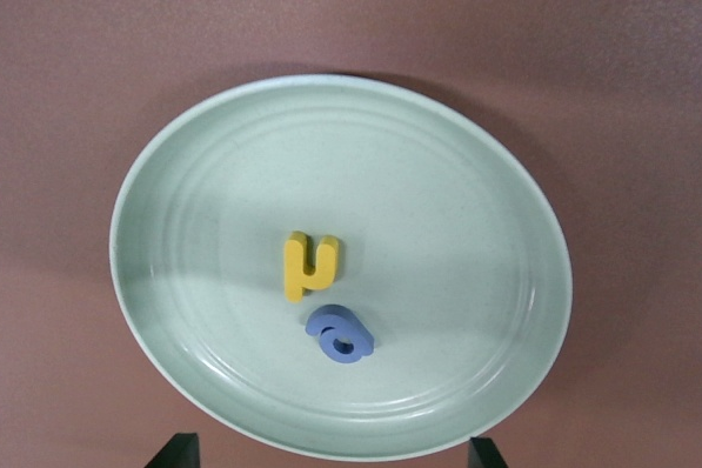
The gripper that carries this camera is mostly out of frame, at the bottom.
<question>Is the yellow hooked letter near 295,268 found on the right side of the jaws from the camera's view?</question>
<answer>no</answer>
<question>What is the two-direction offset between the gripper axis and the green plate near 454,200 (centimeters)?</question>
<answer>You'd move 4.8 cm to the right and 9.5 cm up.</answer>
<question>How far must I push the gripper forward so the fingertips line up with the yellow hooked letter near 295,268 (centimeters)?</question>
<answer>Around 4.6 cm forward.</answer>
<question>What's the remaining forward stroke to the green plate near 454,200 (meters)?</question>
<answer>0.031 m.</answer>
